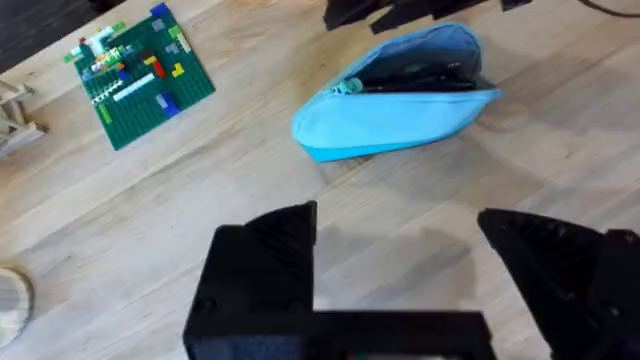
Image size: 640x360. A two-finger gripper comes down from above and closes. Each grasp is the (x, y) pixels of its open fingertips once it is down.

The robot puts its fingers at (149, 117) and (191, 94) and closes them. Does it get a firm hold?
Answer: Yes

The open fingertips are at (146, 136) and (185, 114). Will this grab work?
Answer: No

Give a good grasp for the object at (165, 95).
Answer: [[157, 113], [183, 98]]

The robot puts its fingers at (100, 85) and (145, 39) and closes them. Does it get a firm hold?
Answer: Yes

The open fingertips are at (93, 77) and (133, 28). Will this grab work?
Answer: Yes

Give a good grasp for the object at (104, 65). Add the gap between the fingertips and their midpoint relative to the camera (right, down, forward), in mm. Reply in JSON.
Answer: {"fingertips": [[103, 88], [146, 40]], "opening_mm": 90, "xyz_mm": [-268, -168, 509]}

